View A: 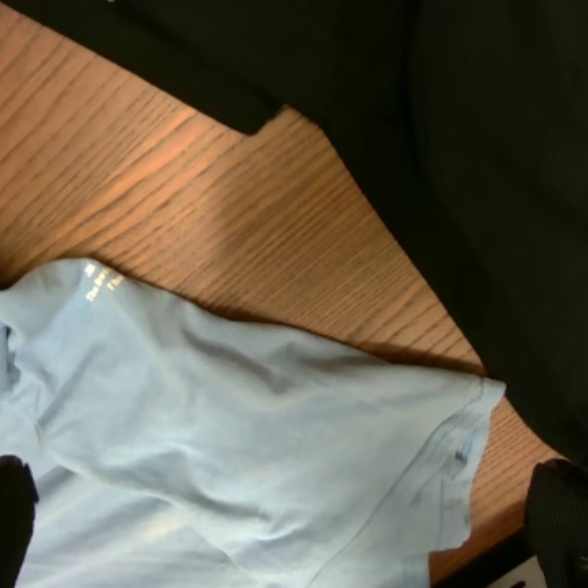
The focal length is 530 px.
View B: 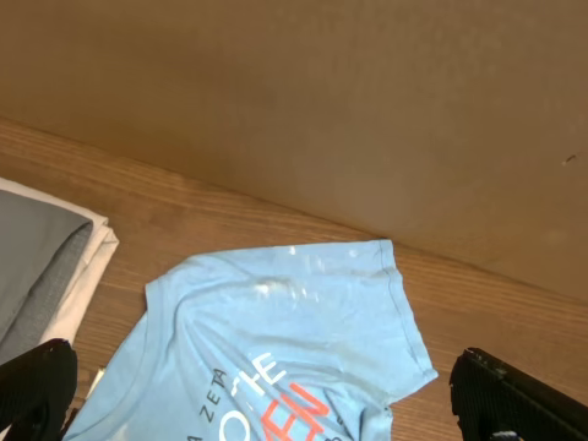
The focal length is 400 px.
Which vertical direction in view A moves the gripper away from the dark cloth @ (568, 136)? down
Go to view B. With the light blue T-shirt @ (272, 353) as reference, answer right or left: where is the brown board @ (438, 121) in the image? right
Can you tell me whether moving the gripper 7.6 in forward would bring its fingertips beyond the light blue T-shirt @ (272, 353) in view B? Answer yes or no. no
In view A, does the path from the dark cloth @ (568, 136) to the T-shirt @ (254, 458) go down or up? down
